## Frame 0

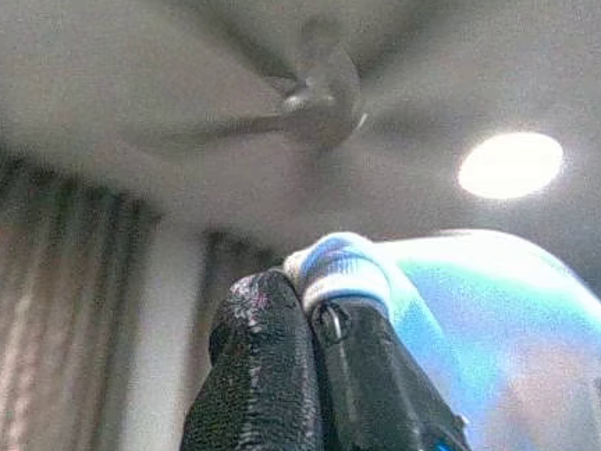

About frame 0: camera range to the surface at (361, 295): 3.4 in
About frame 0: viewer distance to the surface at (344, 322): 3.1 in
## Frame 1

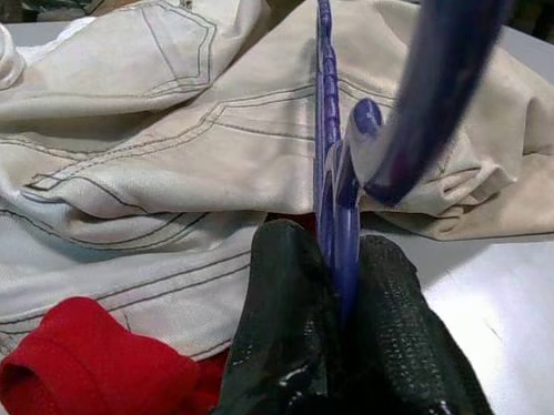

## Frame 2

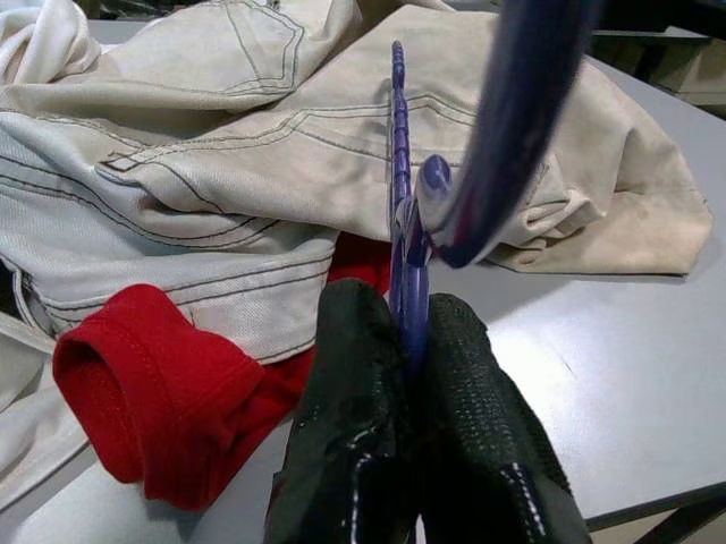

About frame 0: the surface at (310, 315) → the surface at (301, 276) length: 0.4 in
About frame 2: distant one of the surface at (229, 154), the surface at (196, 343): the surface at (229, 154)
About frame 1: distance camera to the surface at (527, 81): 11.1 in
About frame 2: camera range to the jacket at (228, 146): 6.9 in
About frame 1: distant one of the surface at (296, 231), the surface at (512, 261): the surface at (512, 261)
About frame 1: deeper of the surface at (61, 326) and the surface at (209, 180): the surface at (209, 180)
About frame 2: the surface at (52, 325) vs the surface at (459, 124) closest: the surface at (52, 325)
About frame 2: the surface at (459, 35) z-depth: 10.5 in
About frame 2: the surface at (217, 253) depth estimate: 6.9 in
